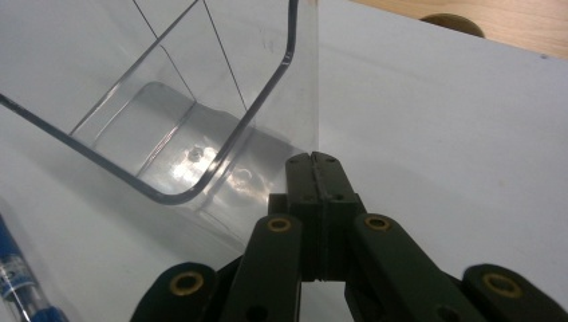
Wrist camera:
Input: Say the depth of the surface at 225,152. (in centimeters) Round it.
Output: That's 16 centimeters.
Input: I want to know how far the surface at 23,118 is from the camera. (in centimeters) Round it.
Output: 19 centimeters.
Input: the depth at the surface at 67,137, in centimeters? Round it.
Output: 18 centimeters from the camera.
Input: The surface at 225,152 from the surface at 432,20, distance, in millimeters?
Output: Roughly 181 millimeters.
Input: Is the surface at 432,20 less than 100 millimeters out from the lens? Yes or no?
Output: no
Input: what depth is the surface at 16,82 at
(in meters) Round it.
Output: Roughly 0.21 meters from the viewpoint.
